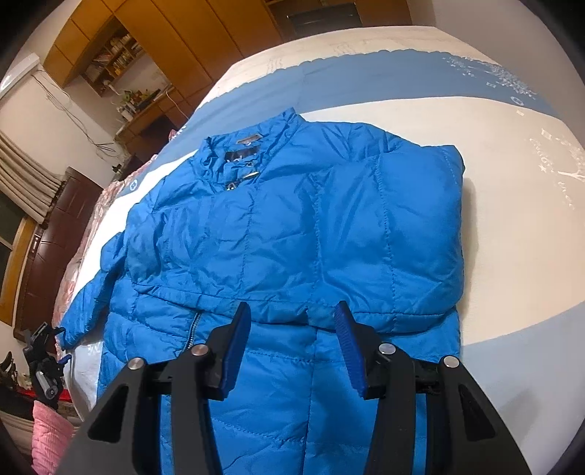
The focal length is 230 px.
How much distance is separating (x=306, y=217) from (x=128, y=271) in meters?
0.296

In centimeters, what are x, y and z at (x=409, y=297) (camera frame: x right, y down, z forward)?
(8.3, 3.5, 14.2)

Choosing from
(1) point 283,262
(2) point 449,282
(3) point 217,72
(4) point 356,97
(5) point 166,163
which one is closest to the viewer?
(2) point 449,282

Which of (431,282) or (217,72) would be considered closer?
(431,282)

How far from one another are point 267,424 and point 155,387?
11.2cm

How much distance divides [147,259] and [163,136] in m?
2.561

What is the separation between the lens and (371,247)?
6.64 inches

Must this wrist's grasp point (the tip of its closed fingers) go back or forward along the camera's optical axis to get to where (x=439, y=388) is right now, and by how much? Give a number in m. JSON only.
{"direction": "back", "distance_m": 0.074}

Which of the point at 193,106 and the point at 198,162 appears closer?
the point at 198,162

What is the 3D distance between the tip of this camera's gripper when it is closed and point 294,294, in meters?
0.056

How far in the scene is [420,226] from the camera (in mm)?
148

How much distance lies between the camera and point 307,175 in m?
0.238

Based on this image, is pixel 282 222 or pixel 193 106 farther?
pixel 193 106

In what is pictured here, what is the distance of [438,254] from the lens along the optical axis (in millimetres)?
137

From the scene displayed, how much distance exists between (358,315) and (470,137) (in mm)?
280

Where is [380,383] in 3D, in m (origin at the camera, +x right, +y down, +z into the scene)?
(0.030, 0.045, 0.062)

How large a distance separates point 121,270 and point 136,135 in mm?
2668

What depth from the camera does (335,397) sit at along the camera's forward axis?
131 mm

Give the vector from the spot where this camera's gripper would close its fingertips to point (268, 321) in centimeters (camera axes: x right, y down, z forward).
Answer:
(-2.1, 2.4, 5.1)

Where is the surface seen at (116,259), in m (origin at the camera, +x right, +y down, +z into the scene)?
(-0.295, 0.019, 0.294)

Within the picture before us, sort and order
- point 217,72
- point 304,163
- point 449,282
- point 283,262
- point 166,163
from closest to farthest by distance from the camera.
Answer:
point 449,282 < point 283,262 < point 304,163 < point 166,163 < point 217,72

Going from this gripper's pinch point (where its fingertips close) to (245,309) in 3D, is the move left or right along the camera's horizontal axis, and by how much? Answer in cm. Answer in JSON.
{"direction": "left", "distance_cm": 2.5}

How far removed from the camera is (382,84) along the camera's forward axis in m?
0.311

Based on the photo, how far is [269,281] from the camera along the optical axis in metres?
0.198

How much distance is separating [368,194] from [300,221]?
2.66 inches

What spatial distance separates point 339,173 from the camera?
0.216 metres

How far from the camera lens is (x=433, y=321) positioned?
0.135 meters
